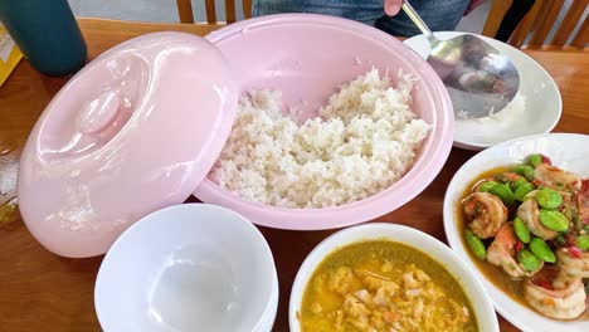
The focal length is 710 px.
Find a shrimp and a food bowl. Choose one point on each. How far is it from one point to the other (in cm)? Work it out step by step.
Shrimp: at (507, 253), depth ≈ 63.2 cm
Food bowl: at (310, 87), depth ≈ 79.5 cm
Gap across the image ≈ 24.1 cm
Depth gap = 79.5 - 63.2 = 16.3 cm
Straight-line distance = √(gap across the image² + depth gap²) = √(24.1² + 16.3²) = 29.1 cm
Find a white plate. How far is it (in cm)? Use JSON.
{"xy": [529, 88], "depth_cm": 79.3}
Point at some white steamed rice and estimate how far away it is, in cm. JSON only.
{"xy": [322, 146], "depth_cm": 71.3}
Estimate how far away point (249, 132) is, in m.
0.71
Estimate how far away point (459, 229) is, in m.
0.66
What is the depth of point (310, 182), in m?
0.68
